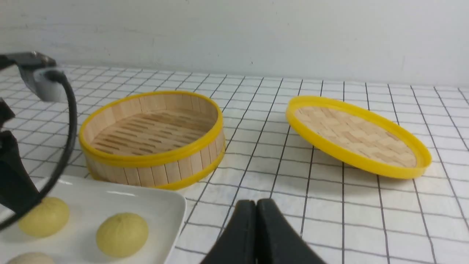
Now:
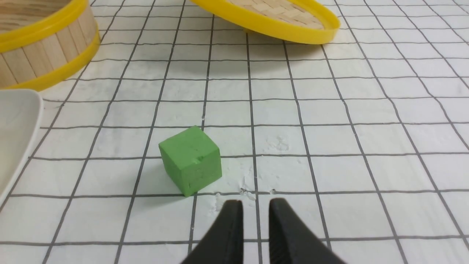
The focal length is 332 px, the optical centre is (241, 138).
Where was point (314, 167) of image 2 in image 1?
out of view
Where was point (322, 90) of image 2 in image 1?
[410, 223]
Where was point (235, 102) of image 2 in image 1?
[329, 223]
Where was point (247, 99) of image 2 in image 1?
[339, 222]
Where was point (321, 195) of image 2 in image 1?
out of view
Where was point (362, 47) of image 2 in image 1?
[453, 183]
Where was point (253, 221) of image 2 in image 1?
out of view
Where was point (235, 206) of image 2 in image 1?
on the gripper
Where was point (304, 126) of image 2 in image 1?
[390, 258]
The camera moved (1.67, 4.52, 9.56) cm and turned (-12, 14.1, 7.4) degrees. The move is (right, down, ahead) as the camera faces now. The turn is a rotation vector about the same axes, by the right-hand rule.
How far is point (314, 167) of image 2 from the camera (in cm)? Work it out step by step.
Same point in image 1: out of view, so can't triangulate
Estimated depth ~ 28.1 cm
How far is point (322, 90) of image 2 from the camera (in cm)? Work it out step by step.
Same point in image 1: (410, 223)
Lens distortion: small
Without the rotation = (410, 223) rotated by (12, -14.1, -7.4) degrees = (318, 133)
Parallax in y = 133 - 90 = 43 px
Pixels from centre = 133 - 138 = -5 px
Depth = (focal length * move down - pixels from centre * move ahead) / parallax = (332 * 4.52 - (-5) * 9.56) / 43 = (1500.64 - (-47.8)) / 43 = 1548.44 / 43 = 36.0 cm
